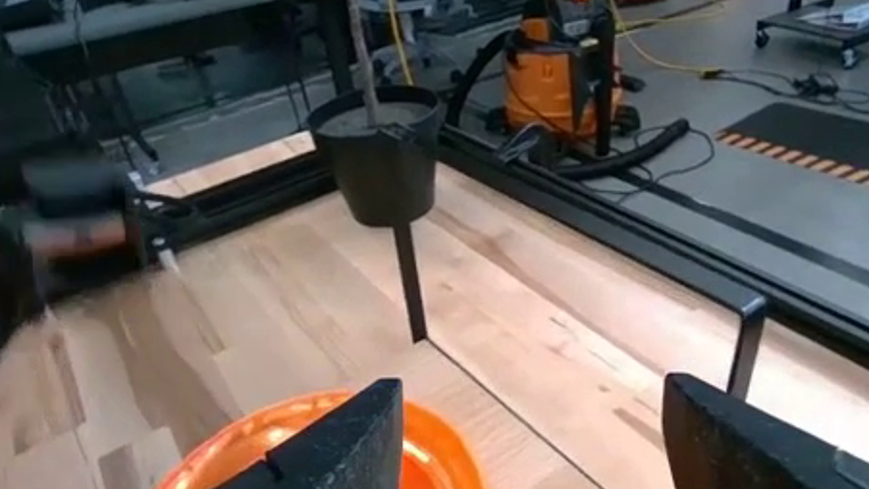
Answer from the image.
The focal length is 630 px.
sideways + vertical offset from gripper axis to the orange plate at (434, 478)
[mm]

Left: 31 mm and down: 122 mm.

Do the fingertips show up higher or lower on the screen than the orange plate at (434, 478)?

Higher.

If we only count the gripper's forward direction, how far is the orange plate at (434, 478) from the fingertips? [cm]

About 14.4 cm.

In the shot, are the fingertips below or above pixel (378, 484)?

Above.

